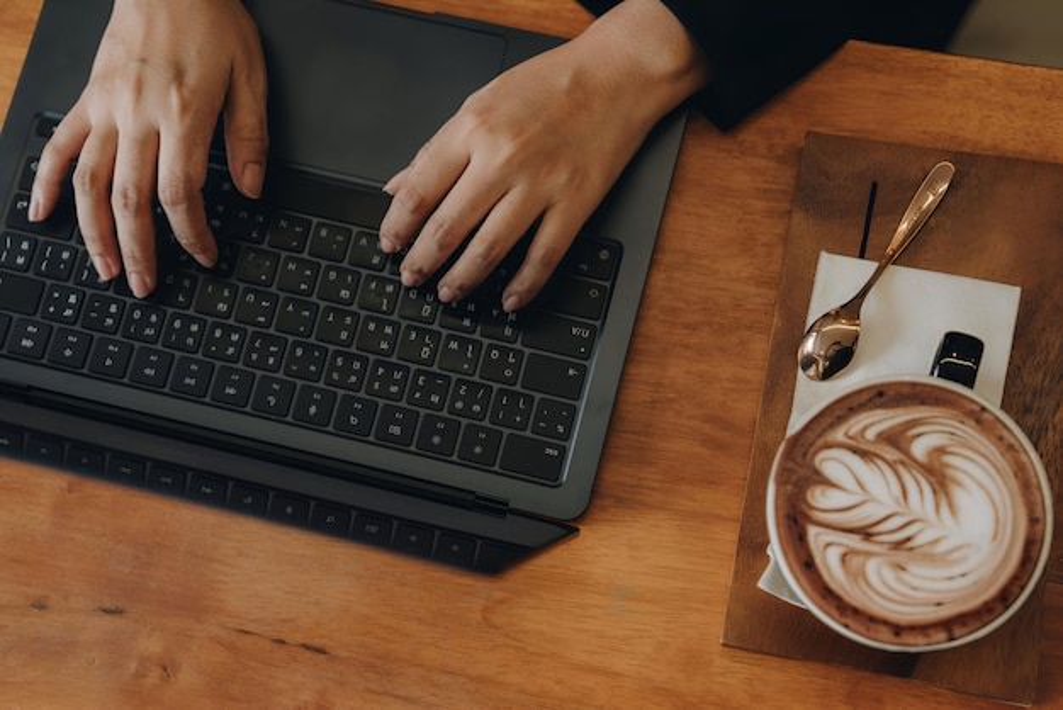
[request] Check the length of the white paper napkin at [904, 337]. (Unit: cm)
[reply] Maybe 16.9 cm.
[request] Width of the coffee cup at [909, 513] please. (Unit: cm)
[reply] Something like 11.5 cm.
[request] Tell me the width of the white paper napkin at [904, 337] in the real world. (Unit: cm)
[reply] 10.2 cm
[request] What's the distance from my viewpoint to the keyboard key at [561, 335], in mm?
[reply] Approximately 695 mm.
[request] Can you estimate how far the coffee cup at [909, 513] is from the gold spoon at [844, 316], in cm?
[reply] Estimated: 11.0 cm.
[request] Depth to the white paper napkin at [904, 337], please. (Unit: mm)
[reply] Depth: 684 mm.
